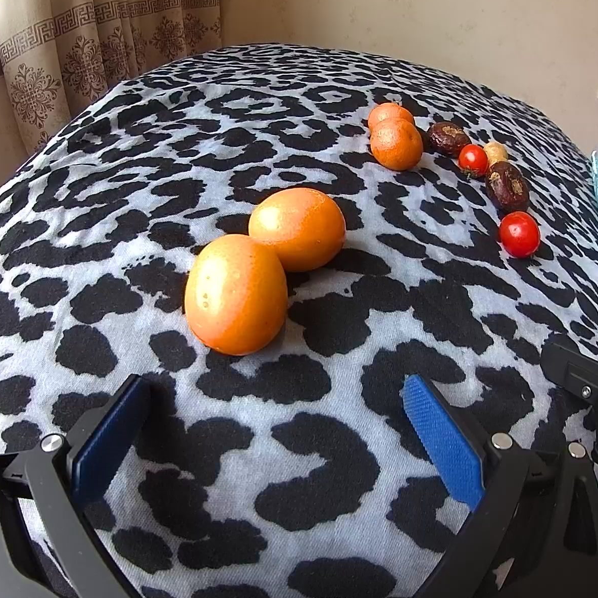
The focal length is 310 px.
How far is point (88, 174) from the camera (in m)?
0.186
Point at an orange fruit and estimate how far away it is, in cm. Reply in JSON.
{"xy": [236, 292], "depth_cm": 9.8}
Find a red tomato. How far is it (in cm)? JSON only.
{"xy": [519, 232], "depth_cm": 14.4}
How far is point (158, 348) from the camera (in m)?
0.116
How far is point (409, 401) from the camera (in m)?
0.098
